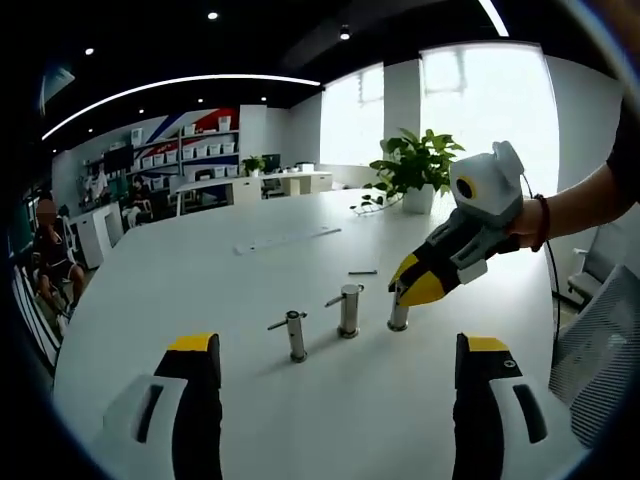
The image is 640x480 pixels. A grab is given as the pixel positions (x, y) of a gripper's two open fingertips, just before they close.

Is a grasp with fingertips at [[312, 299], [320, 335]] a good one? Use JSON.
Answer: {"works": false, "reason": "blocked"}

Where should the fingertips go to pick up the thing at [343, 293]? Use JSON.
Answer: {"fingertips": [[304, 314], [377, 307]]}

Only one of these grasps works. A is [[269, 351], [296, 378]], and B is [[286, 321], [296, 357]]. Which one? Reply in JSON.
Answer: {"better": "B", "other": "finger_hits_object"}

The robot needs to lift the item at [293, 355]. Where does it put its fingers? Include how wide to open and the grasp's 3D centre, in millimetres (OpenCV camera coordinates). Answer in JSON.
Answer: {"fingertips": [[281, 353], [307, 323]], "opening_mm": 48, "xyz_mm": [-37, 92, 191]}

